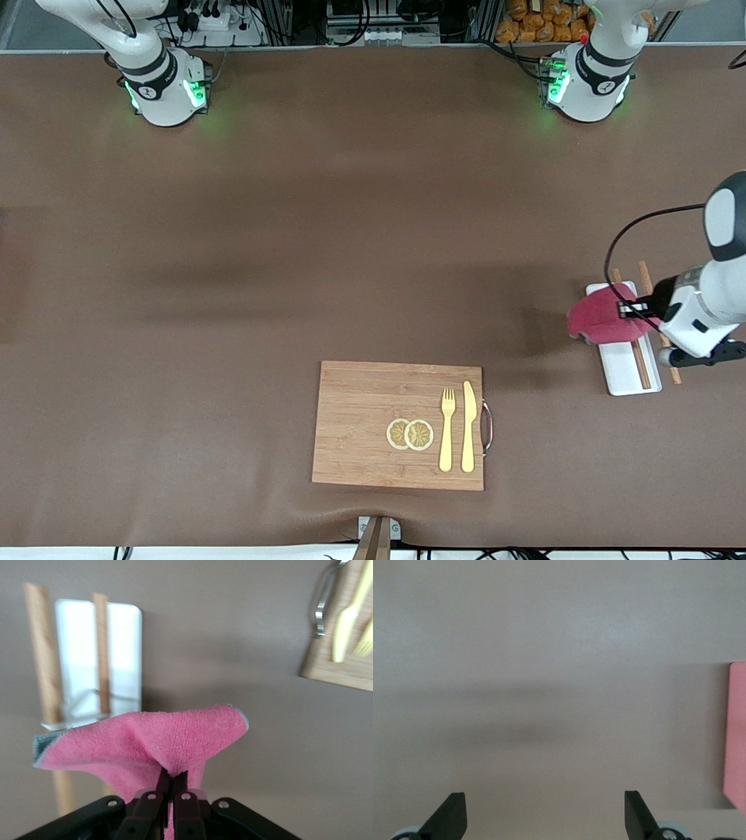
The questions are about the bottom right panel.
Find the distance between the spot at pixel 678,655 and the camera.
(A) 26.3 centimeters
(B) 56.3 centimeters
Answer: B
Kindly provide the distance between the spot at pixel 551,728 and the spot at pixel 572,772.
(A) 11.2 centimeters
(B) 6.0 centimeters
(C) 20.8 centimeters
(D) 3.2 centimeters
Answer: A
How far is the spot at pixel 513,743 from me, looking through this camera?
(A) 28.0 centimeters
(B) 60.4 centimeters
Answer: B
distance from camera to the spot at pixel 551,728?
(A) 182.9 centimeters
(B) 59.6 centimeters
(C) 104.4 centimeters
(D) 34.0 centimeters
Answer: B
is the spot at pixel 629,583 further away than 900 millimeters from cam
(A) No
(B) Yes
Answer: A
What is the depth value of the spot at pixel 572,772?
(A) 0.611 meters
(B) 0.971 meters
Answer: A
